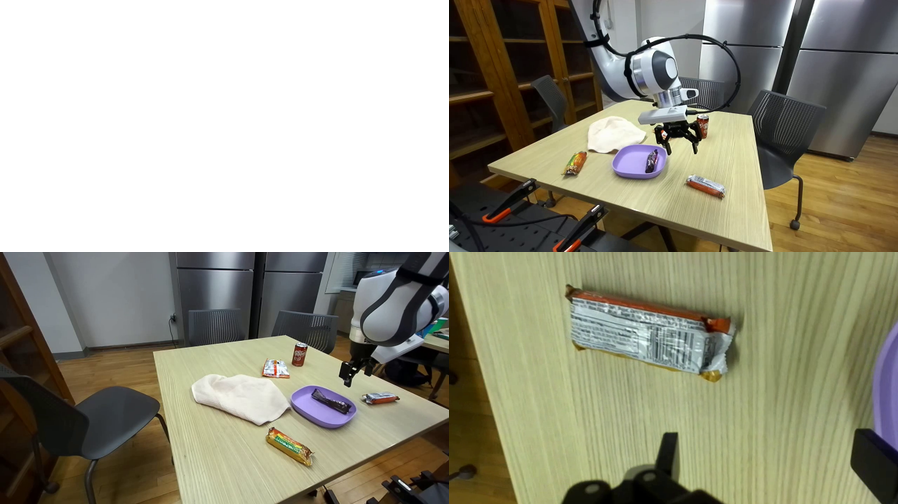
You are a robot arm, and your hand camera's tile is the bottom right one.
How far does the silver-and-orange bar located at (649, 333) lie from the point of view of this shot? around 210 mm
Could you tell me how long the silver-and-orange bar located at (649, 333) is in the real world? around 110 mm
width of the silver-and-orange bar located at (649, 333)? around 38 mm
